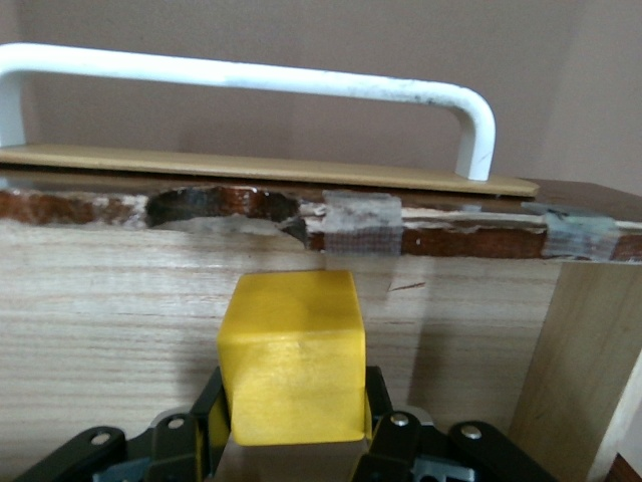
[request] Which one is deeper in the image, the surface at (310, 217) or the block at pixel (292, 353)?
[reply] block at pixel (292, 353)
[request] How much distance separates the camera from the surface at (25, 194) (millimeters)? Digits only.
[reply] 90
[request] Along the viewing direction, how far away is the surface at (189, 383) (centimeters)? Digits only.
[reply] 19.3
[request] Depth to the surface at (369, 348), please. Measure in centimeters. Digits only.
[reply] 19.4
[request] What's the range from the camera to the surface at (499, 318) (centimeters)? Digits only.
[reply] 19.5
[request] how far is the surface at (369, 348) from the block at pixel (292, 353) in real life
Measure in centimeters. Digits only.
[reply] 7.7
